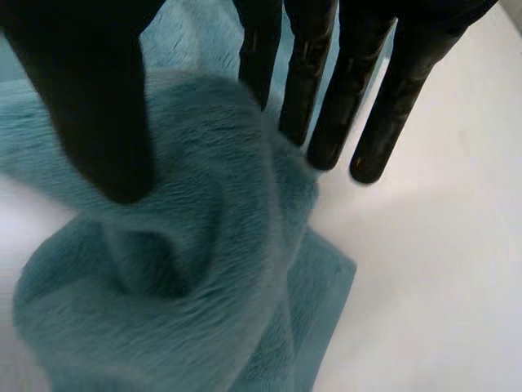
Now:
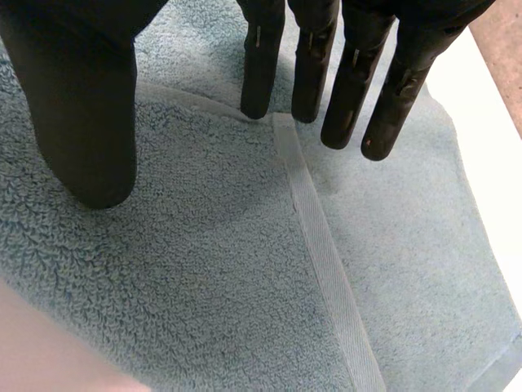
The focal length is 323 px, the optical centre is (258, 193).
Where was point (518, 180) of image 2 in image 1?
out of view
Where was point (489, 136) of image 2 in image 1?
out of view
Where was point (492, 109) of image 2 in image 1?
out of view
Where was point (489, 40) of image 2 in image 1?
out of view
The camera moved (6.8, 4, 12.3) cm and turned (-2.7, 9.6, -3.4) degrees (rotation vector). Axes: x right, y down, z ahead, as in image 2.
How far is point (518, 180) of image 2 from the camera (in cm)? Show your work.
Same point in image 1: out of view, so can't triangulate
Depth by eye ~ 44.4 cm
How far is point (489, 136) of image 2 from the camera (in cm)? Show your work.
Same point in image 1: out of view, so can't triangulate
Depth by eye ~ 44.0 cm
